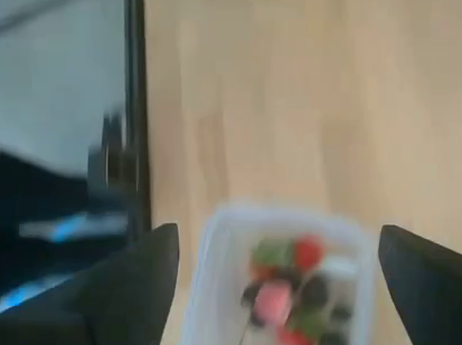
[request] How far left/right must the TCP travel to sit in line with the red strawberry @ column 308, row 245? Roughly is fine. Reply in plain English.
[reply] The lateral offset of the red strawberry @ column 308, row 245 from the gripper fingertips is 4cm right.
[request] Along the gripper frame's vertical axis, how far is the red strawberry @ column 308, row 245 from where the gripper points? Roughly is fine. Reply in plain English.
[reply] The up/down move of the end effector in its own frame that lines it up with the red strawberry @ column 308, row 245 is 10cm down.
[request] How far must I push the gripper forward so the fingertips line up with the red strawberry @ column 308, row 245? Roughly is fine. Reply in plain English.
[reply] Projected onto the approach axis, the distance from the fingertips to the red strawberry @ column 308, row 245 comes to 18cm.
